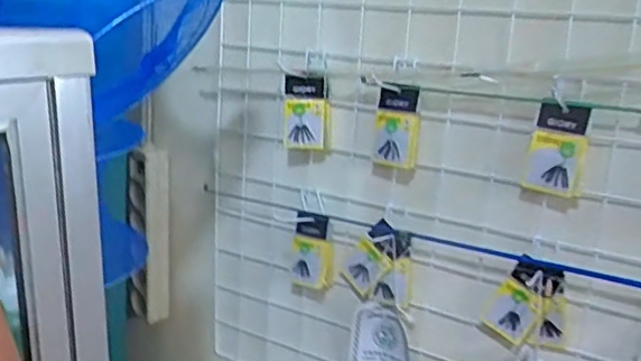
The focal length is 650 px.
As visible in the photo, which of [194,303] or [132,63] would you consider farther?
[194,303]

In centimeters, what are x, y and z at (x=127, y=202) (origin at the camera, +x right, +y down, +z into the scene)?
(-28.8, 3.3, 96.2)

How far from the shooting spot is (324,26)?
2.581 ft

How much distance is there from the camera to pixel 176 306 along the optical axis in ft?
3.23

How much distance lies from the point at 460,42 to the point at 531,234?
0.23 m

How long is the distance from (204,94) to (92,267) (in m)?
0.47

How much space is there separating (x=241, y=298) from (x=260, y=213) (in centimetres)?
13.8

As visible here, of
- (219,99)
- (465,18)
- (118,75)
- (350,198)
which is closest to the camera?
(118,75)

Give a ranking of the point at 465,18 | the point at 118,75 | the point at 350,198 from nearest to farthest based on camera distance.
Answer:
the point at 118,75 < the point at 465,18 < the point at 350,198

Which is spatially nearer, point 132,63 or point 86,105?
point 86,105

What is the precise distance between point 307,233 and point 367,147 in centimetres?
14.4

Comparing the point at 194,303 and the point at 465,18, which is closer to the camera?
the point at 465,18

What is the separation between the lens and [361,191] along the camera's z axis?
0.80 metres

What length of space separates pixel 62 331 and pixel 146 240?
0.52 metres

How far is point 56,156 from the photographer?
1.402ft

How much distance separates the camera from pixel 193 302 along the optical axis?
0.97m

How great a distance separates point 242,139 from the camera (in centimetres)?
88.2

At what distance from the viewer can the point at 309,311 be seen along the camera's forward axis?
87.7cm

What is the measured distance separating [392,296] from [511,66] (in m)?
0.31

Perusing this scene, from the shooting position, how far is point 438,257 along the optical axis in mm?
758

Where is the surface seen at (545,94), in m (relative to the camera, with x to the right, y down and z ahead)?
(0.213, -0.081, 0.612)

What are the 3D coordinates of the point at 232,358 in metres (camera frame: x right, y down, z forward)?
(-0.131, 0.265, 0.963)

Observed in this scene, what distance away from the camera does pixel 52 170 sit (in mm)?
427
